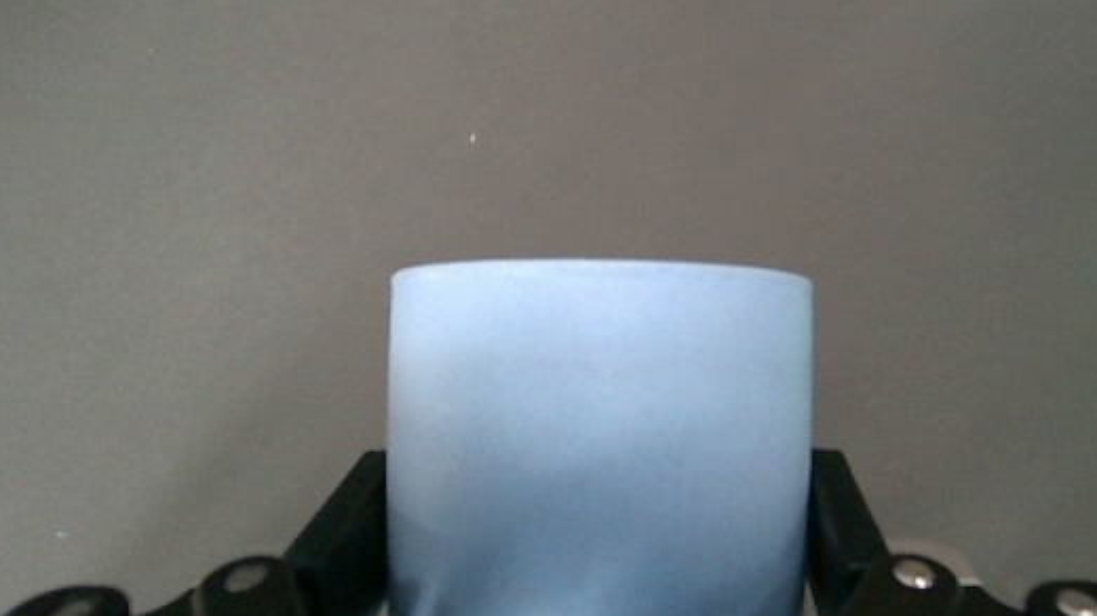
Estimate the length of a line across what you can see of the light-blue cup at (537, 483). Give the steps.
True size ≈ 6.4 cm
Edges: (389, 483), (806, 483)
Size in pixels = 806 - 389 = 417 px
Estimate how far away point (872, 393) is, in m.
0.535
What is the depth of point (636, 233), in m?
0.515
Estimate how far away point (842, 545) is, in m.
0.120
